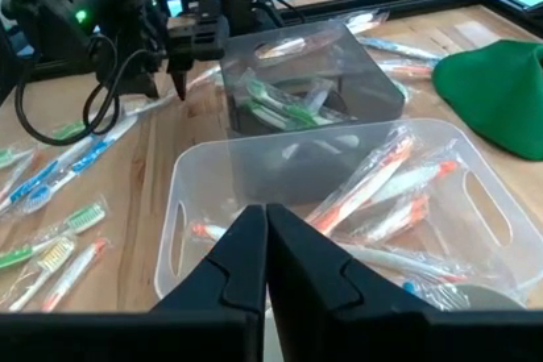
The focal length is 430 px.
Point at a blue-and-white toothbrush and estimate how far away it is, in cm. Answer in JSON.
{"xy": [41, 196], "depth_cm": 41.6}
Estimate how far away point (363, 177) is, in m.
0.294
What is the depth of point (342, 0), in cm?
71.2
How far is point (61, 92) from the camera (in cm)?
61.2
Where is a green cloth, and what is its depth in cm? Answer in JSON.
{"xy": [504, 86], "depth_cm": 40.4}
